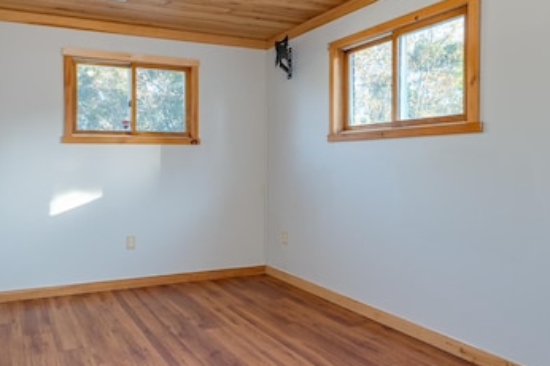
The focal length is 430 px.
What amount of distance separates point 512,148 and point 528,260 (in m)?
0.57

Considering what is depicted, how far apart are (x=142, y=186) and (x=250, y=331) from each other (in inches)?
62.5

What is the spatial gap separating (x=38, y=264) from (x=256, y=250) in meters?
2.07

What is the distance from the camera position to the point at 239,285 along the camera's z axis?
3.97 meters

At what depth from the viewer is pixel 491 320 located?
2.66m

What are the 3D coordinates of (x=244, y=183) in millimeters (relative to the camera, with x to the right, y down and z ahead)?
(-339, 5, 4287)

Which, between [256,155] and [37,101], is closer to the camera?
[37,101]

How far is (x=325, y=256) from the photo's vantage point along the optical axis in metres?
3.72

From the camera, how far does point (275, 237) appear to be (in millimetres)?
4298

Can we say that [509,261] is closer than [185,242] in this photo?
Yes

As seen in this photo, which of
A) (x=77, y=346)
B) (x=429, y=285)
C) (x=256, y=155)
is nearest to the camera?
(x=77, y=346)

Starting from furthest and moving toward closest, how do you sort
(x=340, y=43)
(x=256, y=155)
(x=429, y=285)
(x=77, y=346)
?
(x=256, y=155), (x=340, y=43), (x=429, y=285), (x=77, y=346)

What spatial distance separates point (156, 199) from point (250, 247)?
1104mm

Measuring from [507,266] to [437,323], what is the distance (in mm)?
579

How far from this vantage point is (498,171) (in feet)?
8.53

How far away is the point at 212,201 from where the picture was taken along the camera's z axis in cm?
411

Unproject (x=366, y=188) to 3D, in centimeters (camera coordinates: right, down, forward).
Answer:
(62, 3, 336)

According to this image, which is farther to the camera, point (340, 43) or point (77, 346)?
point (340, 43)

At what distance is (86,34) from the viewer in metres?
3.37

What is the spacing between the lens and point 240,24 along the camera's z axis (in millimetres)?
3816

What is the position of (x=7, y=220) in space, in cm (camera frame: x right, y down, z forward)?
(-212, 30, 308)

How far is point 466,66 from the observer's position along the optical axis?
2.72 metres

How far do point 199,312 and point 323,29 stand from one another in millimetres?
2480
